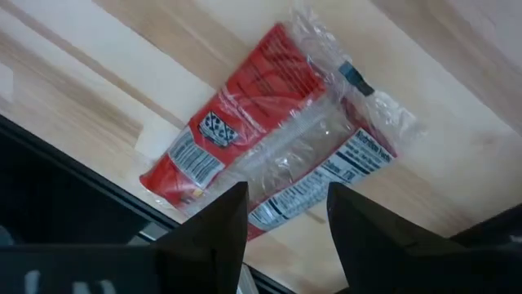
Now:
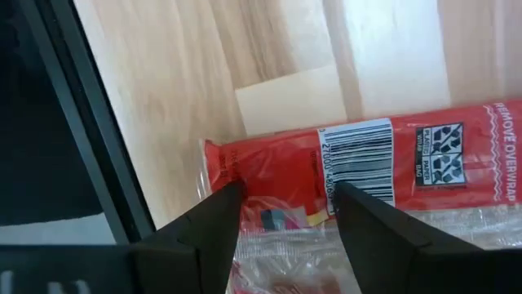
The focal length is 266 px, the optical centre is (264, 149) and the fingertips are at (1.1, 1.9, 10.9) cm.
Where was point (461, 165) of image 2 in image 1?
[230, 128]
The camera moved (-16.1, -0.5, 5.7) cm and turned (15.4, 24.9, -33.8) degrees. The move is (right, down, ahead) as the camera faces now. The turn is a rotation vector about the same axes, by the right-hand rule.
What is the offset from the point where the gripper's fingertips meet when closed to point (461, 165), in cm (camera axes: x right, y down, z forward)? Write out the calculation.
Match in image 1: (230, 128)
Lens distortion: small
Corrected for the turn = (230, 128) rotated by (-15.4, -24.9, 33.8) degrees = (102, 144)
Disparity in x = 102 − 461 = -359 px
Pixels from centre = 102 − 264 = -162 px
Depth = (focal length × move right − pixels from centre × move ahead) / disparity = (266 × (-16.1) − (-162) × 5.7) / (-359) = (-4282.6 − (-923.4)) / (-359) = -3359.2 / (-359) = 9.4 cm
Right of the camera = (x − centre x) × depth / focal length = (461 − 264) × 9.4 / 266 = 7.0 cm
Down from the camera = (y − centre y) × depth / focal length = (165 − 149) × 9.4 / 266 = 0.6 cm
From the fingertips = (right, down, depth) − fingertips = (7.0, 0.6, 9.4) − (1.1, 1.9, 10.9) = (5.9, -1.3, -1.5) cm
Between the fingers? no
